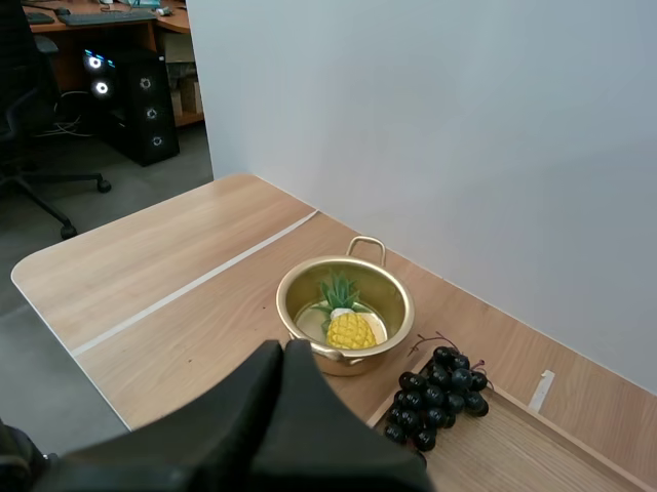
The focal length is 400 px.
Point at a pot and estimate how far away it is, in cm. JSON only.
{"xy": [384, 294], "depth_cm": 52.8}
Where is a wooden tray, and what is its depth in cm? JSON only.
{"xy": [509, 450], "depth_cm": 41.4}
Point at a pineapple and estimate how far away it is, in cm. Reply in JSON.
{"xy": [347, 330], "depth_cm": 46.3}
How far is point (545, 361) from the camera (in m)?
0.521
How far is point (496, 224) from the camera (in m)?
0.531
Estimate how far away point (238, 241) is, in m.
0.665
